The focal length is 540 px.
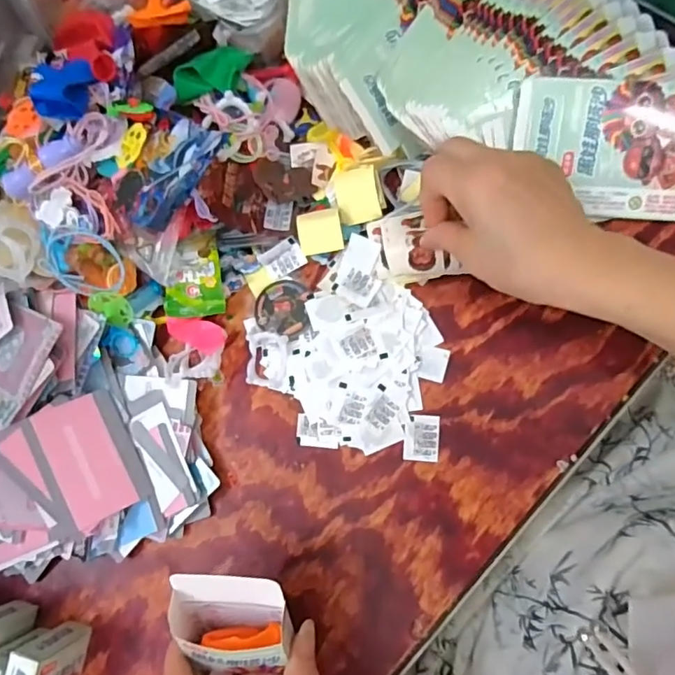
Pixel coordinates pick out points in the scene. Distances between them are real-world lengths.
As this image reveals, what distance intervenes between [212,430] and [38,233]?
19.0cm

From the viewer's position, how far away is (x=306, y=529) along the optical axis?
382 millimetres

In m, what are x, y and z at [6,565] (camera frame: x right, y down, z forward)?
(-0.251, 0.173, 0.390)

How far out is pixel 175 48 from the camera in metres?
0.388

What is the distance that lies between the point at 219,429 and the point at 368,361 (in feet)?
0.407

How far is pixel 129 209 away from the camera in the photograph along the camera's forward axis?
14.50 inches

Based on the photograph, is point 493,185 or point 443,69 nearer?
point 493,185

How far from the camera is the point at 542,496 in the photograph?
1.202 ft

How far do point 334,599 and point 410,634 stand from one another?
0.055 metres

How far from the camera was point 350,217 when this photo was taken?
1.343 ft

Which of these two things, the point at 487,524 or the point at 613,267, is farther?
the point at 487,524

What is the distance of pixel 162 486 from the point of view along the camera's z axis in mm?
383

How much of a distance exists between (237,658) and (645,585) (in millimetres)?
249

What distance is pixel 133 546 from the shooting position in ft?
1.273

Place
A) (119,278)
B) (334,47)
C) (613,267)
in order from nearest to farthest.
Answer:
(613,267)
(334,47)
(119,278)

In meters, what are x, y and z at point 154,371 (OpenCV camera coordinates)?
(-0.139, 0.026, 0.404)

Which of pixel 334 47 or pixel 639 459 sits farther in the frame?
pixel 639 459

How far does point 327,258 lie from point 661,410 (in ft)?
0.927

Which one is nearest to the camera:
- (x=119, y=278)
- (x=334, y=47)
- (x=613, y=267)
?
(x=613, y=267)

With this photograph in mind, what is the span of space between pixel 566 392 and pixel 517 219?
134 mm

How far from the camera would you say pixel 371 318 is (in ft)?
1.294

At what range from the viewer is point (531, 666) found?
34.1 cm

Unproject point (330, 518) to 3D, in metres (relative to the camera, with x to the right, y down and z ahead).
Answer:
(-0.005, 0.130, 0.382)
